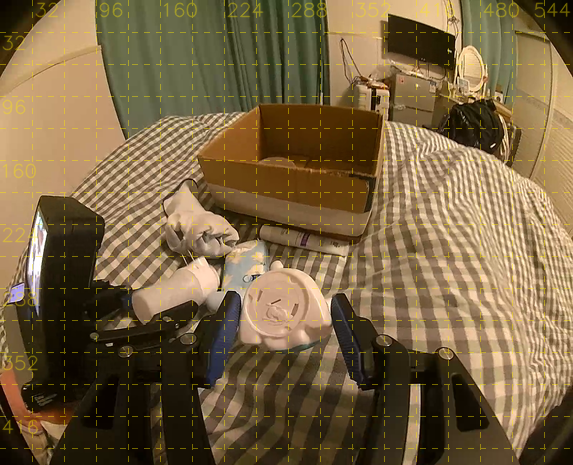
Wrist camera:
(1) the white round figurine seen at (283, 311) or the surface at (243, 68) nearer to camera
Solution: the white round figurine seen at (283, 311)
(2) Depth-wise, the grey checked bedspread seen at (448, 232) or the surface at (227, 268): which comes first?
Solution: the grey checked bedspread seen at (448, 232)
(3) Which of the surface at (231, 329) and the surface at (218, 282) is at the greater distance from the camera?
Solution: the surface at (218, 282)
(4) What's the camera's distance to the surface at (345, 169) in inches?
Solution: 14.2 inches
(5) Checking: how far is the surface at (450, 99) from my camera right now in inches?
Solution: 48.5 inches
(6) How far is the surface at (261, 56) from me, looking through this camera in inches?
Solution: 62.3 inches
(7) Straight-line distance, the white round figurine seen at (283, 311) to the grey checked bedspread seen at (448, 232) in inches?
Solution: 7.6 inches
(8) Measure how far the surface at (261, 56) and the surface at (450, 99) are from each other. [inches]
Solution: 71.2 inches
